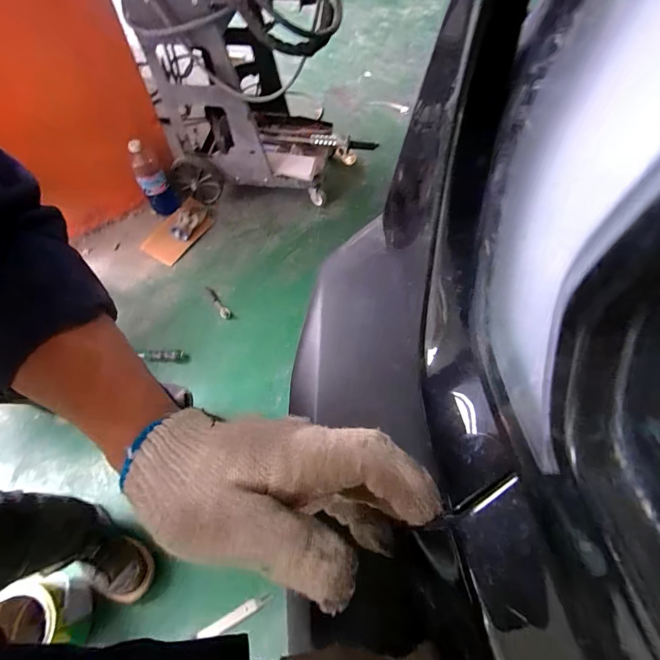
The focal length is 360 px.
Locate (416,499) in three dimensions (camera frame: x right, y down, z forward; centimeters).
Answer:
(4.1, 8.0, 16.8)

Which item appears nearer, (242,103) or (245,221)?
(242,103)

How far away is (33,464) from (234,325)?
65.8 cm

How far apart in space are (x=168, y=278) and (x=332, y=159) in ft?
3.074

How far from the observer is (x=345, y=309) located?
1.168ft

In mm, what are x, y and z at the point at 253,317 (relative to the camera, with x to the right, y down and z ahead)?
(-257, -42, 1198)

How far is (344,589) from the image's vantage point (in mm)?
155

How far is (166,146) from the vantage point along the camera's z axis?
49.42 inches

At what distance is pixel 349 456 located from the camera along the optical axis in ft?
0.551

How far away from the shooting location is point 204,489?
6.14 inches

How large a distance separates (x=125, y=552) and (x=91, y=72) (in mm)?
1244

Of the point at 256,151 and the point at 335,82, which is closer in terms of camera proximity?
the point at 256,151

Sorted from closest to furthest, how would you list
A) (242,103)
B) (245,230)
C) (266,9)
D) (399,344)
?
(399,344), (266,9), (242,103), (245,230)

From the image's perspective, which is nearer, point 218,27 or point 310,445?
point 310,445

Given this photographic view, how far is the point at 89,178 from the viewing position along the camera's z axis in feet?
3.907

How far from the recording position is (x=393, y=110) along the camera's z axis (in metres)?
1.855

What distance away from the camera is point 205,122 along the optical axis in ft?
5.286

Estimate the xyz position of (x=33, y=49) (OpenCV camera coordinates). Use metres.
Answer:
(-0.750, -0.711, 0.897)

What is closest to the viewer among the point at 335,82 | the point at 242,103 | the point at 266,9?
the point at 266,9

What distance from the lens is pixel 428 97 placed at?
26.7 cm

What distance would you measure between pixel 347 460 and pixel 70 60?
4.266 feet

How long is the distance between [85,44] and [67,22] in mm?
50

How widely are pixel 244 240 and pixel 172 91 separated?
50.6 centimetres
